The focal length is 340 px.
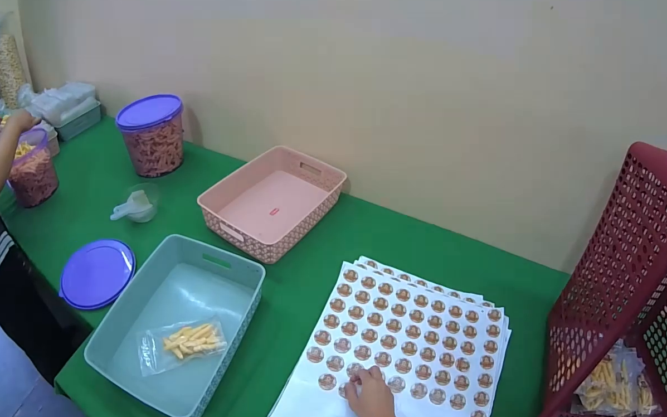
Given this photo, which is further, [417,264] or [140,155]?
[140,155]

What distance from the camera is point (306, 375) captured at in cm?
52.9

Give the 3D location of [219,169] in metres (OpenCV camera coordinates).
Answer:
(-0.343, -0.119, 0.987)

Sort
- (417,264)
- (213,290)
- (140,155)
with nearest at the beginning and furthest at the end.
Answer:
(213,290) → (417,264) → (140,155)

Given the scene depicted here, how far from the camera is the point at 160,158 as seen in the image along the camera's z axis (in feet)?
2.939

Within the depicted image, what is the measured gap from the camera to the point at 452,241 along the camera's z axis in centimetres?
79.6

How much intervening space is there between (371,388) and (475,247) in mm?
468

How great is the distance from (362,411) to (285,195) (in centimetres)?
55.9

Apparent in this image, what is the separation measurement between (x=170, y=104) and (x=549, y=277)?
1.112 meters

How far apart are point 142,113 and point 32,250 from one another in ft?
1.631

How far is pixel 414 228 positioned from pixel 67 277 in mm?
843

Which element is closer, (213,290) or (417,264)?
(213,290)

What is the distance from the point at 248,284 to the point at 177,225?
311mm

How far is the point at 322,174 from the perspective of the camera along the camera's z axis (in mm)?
900

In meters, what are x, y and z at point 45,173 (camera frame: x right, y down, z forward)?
(-0.884, -0.116, 0.772)

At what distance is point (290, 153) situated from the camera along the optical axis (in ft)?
3.008

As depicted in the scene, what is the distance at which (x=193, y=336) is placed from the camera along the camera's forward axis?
1.773 feet

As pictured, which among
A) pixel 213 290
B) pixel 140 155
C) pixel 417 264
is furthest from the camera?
pixel 140 155

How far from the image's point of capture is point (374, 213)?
84.6cm

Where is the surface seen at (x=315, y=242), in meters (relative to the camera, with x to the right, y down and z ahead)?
(-0.040, 0.077, 0.763)

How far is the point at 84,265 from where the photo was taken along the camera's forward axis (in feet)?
2.058

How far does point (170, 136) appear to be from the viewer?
0.882 meters
